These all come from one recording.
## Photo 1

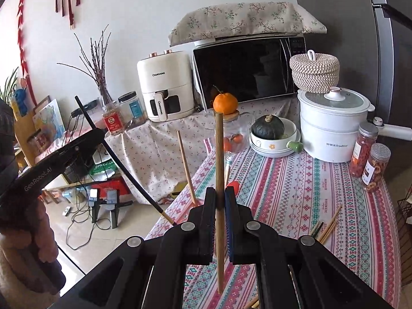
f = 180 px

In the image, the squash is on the right.
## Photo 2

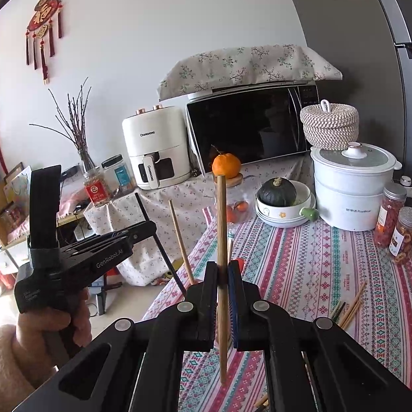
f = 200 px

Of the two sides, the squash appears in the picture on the right.
